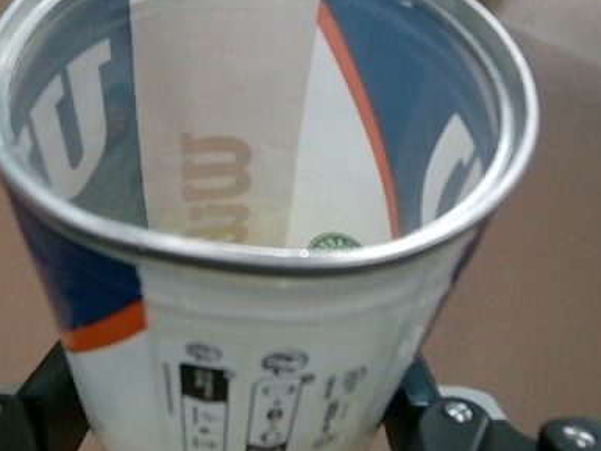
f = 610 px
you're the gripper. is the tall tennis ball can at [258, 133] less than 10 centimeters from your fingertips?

Yes.

